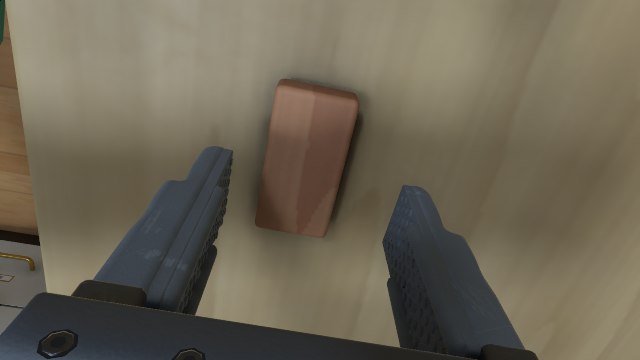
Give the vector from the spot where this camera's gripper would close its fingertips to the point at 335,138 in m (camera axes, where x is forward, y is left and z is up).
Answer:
(0.014, -0.009, 0.025)

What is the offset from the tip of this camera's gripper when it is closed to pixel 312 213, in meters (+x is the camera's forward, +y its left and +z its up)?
(0.031, 0.001, -0.008)

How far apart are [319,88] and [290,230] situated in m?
0.07

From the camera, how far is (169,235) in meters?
0.09

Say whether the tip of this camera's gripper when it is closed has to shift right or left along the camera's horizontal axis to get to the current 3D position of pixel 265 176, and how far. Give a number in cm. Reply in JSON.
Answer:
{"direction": "left", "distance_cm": 2.1}

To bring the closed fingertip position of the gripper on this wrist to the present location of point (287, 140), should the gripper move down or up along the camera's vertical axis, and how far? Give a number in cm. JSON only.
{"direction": "up", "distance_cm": 2.4}

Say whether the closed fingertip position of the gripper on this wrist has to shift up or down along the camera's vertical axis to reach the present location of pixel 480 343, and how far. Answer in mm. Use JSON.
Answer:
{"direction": "down", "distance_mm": 28}

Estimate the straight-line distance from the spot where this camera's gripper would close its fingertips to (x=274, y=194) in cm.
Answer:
3.2

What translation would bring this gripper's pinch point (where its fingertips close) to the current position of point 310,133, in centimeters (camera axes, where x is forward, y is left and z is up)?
(1.3, 0.1, 2.7)

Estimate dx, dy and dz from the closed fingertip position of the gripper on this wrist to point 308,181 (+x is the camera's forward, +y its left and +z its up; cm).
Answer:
(2.3, 0.2, 0.6)

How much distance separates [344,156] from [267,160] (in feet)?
0.11

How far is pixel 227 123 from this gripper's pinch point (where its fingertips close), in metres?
0.06

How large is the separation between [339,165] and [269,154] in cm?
3.1

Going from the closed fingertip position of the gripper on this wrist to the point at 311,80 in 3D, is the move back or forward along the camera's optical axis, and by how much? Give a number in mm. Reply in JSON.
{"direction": "forward", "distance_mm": 19}

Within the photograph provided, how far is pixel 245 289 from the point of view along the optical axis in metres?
0.23

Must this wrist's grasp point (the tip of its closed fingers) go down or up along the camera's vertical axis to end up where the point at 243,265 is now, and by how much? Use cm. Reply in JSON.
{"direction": "down", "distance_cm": 4.0}

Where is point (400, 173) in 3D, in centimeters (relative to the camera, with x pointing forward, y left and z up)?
(19.3, -3.9, 0.3)

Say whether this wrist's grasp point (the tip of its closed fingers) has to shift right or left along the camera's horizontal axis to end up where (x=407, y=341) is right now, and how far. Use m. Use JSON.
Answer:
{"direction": "right", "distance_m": 0.028}

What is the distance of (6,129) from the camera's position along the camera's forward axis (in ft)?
3.65

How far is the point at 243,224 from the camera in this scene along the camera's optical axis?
0.21 metres
